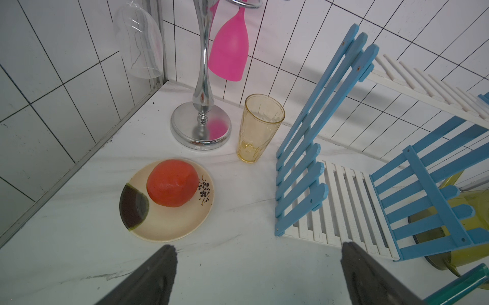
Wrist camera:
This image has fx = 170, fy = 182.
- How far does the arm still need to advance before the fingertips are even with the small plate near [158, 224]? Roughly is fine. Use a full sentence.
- The remaining forward travel before the fingers are even with the small plate near [158, 224] is 6 inches.
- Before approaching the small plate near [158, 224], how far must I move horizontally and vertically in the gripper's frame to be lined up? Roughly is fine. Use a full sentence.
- The sideways and vertical offset from the gripper's axis to the small plate near [158, 224] is 6 inches left and 6 inches down.
